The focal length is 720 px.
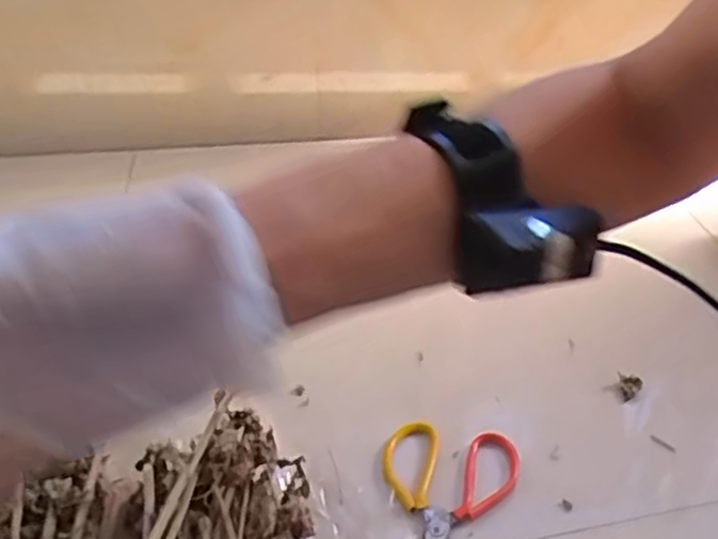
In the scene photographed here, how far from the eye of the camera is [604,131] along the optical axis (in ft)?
1.070

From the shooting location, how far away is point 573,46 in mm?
1185

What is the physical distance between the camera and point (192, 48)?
3.948 feet

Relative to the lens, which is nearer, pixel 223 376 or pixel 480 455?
pixel 223 376

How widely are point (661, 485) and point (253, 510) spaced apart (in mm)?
367

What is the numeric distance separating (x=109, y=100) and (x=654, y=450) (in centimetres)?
109.7

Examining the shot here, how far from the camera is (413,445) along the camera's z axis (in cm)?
68.5

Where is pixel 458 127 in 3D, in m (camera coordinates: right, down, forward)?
(0.045, -0.063, 0.318)

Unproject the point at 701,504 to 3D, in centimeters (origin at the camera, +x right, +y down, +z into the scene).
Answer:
(31.0, 21.4, 60.8)

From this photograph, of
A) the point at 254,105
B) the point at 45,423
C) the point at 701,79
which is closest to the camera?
the point at 45,423

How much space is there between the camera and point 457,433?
0.699 metres

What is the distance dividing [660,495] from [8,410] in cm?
55.8

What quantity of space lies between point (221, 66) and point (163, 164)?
187 mm

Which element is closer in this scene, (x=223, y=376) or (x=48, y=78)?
(x=223, y=376)

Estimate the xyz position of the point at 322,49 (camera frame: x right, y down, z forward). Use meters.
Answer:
(-0.057, -0.385, 1.307)

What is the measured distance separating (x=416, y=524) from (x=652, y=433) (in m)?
0.259

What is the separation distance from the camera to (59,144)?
1219 mm

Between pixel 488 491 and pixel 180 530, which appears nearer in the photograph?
pixel 180 530

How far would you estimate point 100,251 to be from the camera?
0.759 ft

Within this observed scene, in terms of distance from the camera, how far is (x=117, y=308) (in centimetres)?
23.7

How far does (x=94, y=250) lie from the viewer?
0.231m

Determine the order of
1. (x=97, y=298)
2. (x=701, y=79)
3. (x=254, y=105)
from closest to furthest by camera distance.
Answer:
(x=97, y=298), (x=701, y=79), (x=254, y=105)

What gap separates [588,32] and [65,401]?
1130mm
